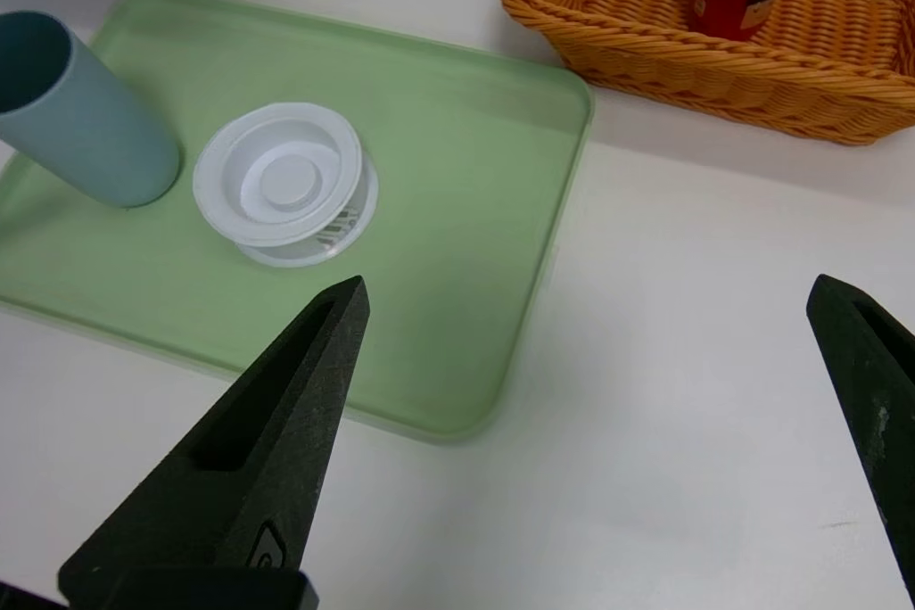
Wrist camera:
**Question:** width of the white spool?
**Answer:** 0.102 metres

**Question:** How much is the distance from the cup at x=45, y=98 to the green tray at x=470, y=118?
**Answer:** 0.238 metres

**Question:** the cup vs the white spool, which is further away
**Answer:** the white spool

